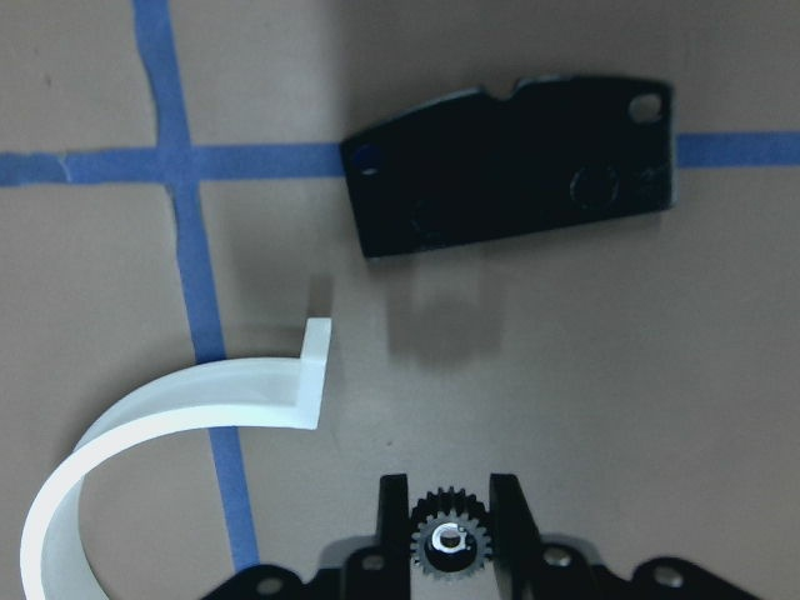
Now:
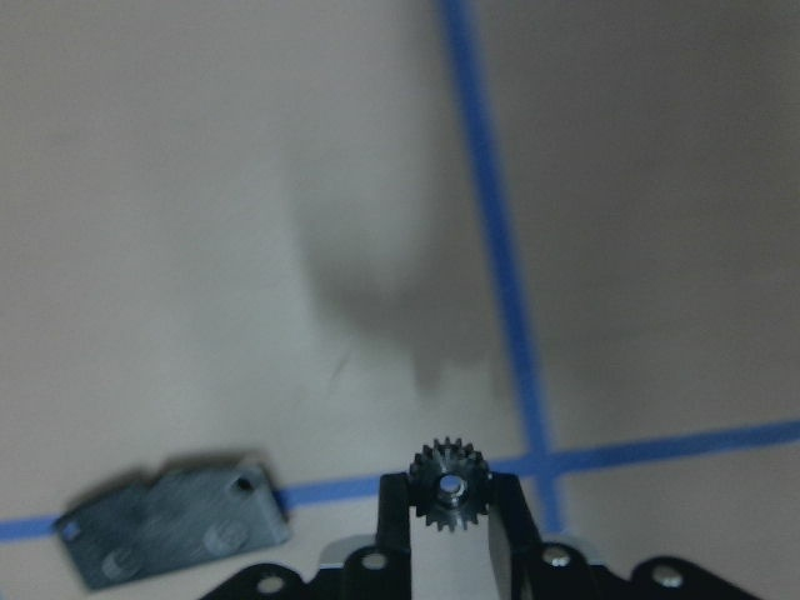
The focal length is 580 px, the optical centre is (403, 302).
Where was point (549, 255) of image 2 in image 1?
out of view
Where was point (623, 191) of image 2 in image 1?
out of view
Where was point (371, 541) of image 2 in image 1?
on the gripper
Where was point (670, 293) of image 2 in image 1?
out of view
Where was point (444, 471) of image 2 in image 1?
moved
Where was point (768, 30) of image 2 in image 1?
out of view
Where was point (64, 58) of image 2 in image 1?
out of view
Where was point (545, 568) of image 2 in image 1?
on the gripper
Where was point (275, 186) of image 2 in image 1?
out of view
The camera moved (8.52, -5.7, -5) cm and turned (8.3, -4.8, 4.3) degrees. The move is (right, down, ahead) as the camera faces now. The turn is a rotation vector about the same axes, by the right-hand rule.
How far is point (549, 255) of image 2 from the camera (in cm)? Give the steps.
Match in image 1: out of view, so can't triangulate
Estimated depth ~ 20.7 cm
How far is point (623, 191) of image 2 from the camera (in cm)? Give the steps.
Match in image 1: out of view, so can't triangulate
Estimated depth ~ 20.0 cm
